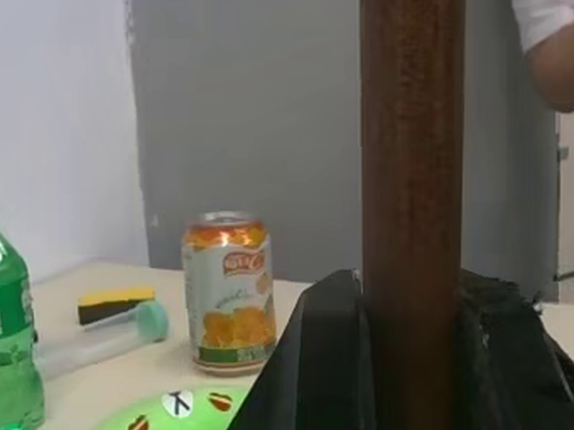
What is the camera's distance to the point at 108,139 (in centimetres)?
88.8

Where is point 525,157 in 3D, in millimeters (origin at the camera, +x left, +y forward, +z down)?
(-352, 957, -85)

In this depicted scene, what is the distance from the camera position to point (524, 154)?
3.128ft

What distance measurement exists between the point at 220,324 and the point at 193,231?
0.228ft

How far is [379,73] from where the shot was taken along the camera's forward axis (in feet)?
0.24

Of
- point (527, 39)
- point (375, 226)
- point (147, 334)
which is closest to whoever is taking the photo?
point (375, 226)

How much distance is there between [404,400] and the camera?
8.0 centimetres

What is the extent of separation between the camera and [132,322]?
570mm

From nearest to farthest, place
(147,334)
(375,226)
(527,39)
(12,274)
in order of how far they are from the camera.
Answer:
(375,226) < (12,274) < (147,334) < (527,39)

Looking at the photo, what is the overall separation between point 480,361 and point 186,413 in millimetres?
278

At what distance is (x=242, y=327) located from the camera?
0.48 meters

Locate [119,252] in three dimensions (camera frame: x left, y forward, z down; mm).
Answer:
(221, 906, 50)

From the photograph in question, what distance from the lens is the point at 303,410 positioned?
0.06 meters

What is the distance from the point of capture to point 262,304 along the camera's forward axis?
0.49 meters

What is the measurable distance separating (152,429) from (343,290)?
262 mm

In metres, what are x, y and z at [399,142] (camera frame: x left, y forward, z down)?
(-0.013, 0.075, -0.008)

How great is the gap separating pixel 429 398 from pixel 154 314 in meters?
0.51

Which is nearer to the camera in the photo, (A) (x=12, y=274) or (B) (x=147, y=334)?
(A) (x=12, y=274)

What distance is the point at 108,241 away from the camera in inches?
35.07

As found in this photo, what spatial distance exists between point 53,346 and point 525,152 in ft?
2.33

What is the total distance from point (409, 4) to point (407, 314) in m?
0.04

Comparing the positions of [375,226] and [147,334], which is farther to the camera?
[147,334]
